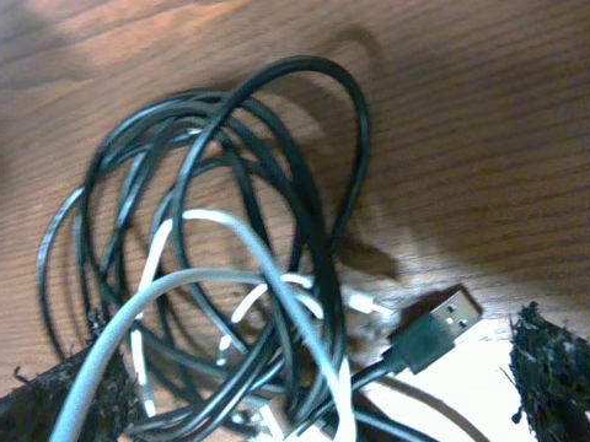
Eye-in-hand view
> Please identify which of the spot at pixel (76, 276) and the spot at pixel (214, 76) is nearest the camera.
spot at pixel (214, 76)
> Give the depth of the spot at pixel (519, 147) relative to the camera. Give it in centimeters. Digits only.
12.4
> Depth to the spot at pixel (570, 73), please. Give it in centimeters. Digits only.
11.7
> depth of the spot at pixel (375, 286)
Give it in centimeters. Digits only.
14.6
